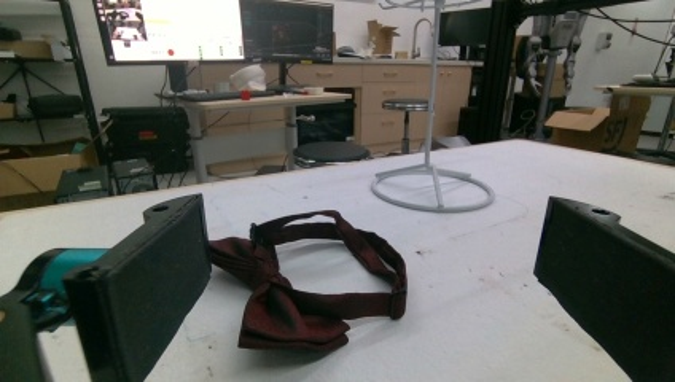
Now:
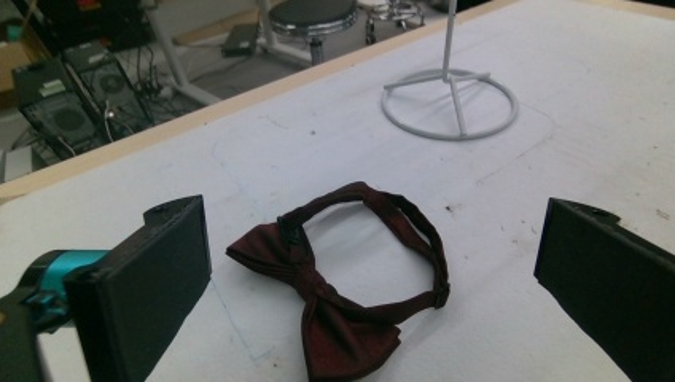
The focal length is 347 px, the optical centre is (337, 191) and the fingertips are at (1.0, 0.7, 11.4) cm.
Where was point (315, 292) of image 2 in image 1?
[269, 280]
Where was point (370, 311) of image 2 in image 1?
[319, 297]
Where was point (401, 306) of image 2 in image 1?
[354, 301]
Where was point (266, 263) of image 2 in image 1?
[230, 256]
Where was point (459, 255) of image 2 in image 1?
[423, 285]
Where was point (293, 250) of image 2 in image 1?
[258, 248]
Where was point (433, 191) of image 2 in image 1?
[407, 240]
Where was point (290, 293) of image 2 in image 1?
[246, 293]
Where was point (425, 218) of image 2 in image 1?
[393, 249]
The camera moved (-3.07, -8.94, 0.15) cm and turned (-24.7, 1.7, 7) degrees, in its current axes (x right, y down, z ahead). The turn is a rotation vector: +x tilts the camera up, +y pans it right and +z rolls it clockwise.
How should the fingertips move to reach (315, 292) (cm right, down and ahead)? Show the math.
Same point in image 1: (269, 280)
Lens distortion: small
Without the rotation = (269, 280) rotated by (24.7, -1.7, -7) degrees = (262, 136)
Parallax in y = 136 - 292 = -156 px
Pixels from centre = 136 - 191 = -55 px
Depth = (focal length * move down - pixels from centre * move ahead) / parallax = (347 * (-8.94) - (-55) * 0.15) / (-156) = (-3102.18 - (-8.25)) / (-156) = -3093.93 / (-156) = 19.8 cm
Right of the camera = (x - centre x) * depth / focal length = (315 - 337) * 19.8 / 347 = -1.3 cm
Down from the camera = (y - centre y) * depth / focal length = (292 - 191) * 19.8 / 347 = 5.8 cm
From the fingertips = (right, down, depth) - fingertips = (-1.3, 5.8, 19.8) - (1.0, 0.7, 11.4) = (-2.3, 5.1, 8.4) cm
Is that point where the fingertips would close? no
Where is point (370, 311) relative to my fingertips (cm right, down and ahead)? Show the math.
Same point in image 1: (319, 297)
Lens distortion: small
Without the rotation = (319, 297) rotated by (24.7, -1.7, -7) degrees = (313, 146)
Parallax in y = 146 - 311 = -165 px
Pixels from centre = 146 - 191 = -45 px
Depth = (focal length * move down - pixels from centre * move ahead) / parallax = (347 * (-8.94) - (-45) * 0.15) / (-165) = (-3102.18 - (-6.75)) / (-165) = -3095.43 / (-165) = 18.8 cm
Right of the camera = (x - centre x) * depth / focal length = (370 - 337) * 18.8 / 347 = 1.8 cm
Down from the camera = (y - centre y) * depth / focal length = (311 - 191) * 18.8 / 347 = 6.5 cm
From the fingertips = (right, down, depth) - fingertips = (1.8, 6.5, 18.8) - (1.0, 0.7, 11.4) = (0.8, 5.8, 7.4) cm
Is that point where the fingertips would close? no
